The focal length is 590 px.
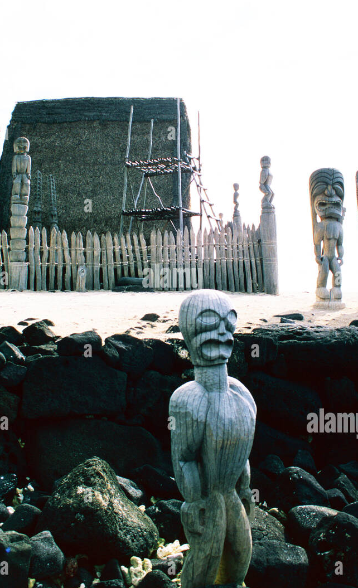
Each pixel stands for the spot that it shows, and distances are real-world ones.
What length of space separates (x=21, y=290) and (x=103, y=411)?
264 inches

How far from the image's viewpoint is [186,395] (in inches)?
126

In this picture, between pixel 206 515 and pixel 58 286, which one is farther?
pixel 58 286

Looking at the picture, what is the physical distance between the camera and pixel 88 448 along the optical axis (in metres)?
5.28

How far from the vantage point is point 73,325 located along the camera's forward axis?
684 cm

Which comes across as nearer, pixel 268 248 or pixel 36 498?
pixel 36 498

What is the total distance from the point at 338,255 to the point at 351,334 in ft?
12.3

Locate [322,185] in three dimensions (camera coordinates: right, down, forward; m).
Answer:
(2.22, -1.68, 9.25)

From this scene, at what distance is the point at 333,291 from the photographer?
9437mm

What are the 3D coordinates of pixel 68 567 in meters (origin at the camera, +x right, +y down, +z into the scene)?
(-0.76, 1.88, 4.05)

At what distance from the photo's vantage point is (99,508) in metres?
4.14

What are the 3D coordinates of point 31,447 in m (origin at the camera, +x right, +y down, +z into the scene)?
(-1.32, 1.38, 5.29)

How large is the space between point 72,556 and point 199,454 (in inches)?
62.3

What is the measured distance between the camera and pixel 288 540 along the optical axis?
4.34 meters

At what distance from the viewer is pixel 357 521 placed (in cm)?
402

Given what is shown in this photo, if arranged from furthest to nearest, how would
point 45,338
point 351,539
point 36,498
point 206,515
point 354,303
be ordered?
point 354,303
point 45,338
point 36,498
point 351,539
point 206,515

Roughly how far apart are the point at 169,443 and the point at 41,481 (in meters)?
1.23

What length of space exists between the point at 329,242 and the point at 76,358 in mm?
5426

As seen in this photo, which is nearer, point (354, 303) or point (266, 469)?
point (266, 469)

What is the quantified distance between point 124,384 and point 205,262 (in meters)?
6.43

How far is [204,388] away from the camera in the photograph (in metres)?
3.24

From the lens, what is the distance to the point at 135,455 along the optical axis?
5326 mm

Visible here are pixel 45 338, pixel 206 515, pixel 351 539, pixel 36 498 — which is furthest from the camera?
pixel 45 338
